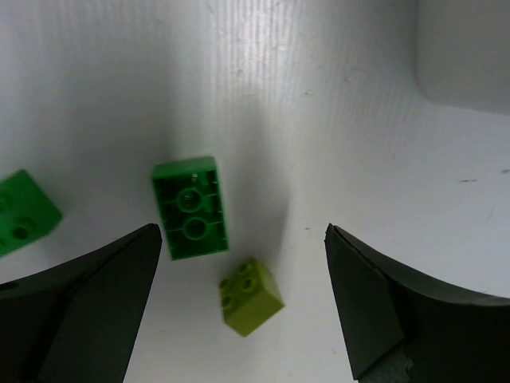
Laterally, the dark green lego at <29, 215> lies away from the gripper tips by 4.0 inches left.
